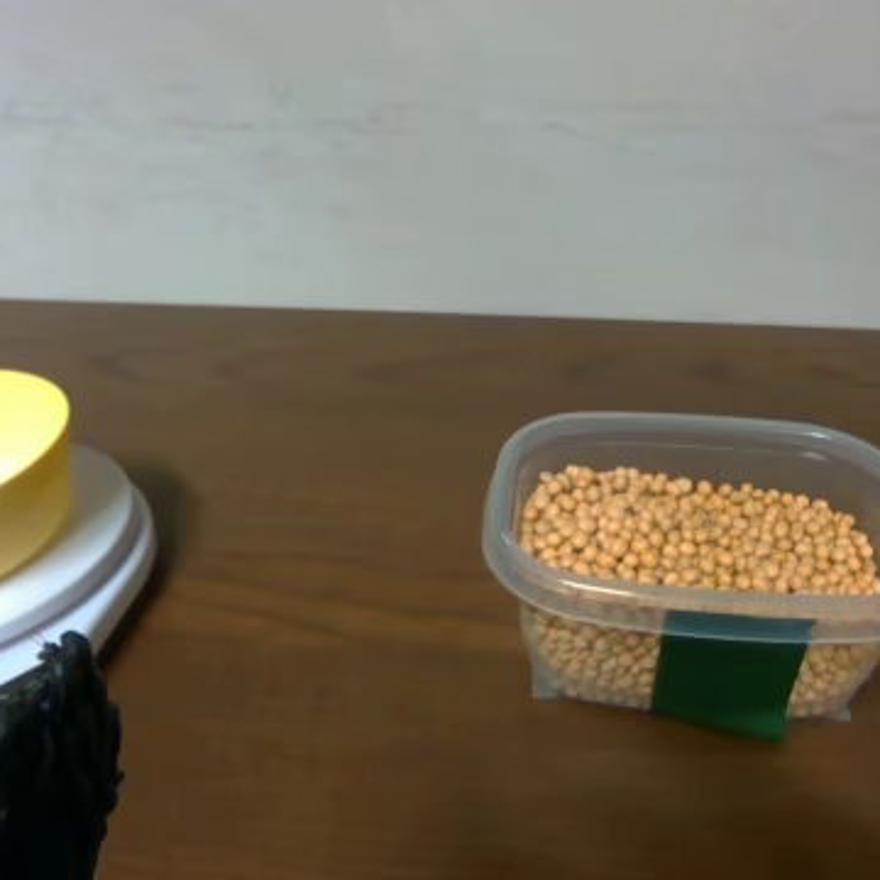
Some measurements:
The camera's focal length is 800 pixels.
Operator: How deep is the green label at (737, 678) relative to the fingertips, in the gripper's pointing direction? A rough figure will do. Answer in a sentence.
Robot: Along where the gripper points, the separation between its tips and the green label at (737, 678) is 14 cm.
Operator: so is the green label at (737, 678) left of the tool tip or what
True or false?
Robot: false
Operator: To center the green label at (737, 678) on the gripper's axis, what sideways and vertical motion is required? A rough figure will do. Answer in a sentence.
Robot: It's 8 cm to the right and 12 cm down in the gripper's frame.
